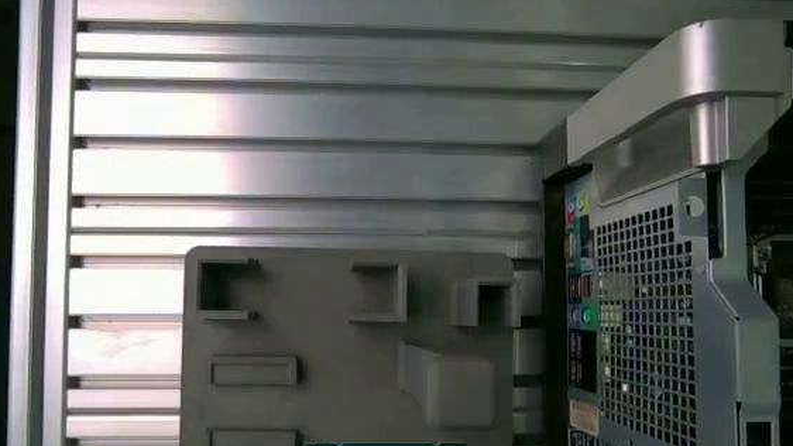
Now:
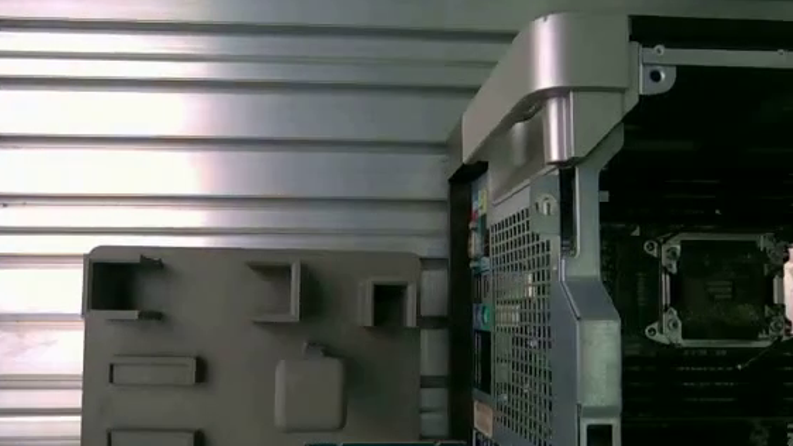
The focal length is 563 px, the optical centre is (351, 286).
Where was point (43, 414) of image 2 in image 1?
[140, 414]
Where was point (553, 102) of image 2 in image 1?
[703, 106]
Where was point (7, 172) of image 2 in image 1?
[103, 173]
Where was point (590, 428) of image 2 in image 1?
[750, 425]
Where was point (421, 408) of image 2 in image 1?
[513, 407]
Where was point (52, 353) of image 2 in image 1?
[149, 353]
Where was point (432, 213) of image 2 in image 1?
[521, 215]
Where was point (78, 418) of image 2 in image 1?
[176, 418]
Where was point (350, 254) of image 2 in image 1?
[444, 255]
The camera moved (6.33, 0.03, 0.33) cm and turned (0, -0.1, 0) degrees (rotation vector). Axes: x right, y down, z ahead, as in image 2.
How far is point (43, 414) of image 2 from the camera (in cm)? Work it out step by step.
Match in image 1: (140, 414)
Lens distortion: small
Without the rotation = (140, 414) rotated by (0, 0.1, 0) degrees = (141, 414)
Shift in x = 141 − 43 = 98 px
Pixels from centre = 141 − 351 = -210 px
Depth = (focal length × move right − pixels from centre × move ahead) ÷ shift = (563 × 6.33 − (-210) × 0.33) ÷ 98 = (3563.79 − (-69.3)) ÷ 98 = 3633.09 ÷ 98 = 37.1 cm
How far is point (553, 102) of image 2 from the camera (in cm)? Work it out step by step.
Match in image 1: (703, 106)
Lens distortion: small
Without the rotation = (703, 106) rotated by (0, 0.1, 0) degrees = (704, 106)
Shift in x = 704 − 553 = 151 px
Pixels from centre = 704 − 351 = 353 px
Depth = (focal length × move right − pixels from centre × move ahead) ÷ shift = (563 × 6.33 − 353 × 0.33) ÷ 151 = (3563.79 − 116.49) ÷ 151 = 3447.3 ÷ 151 = 22.8 cm
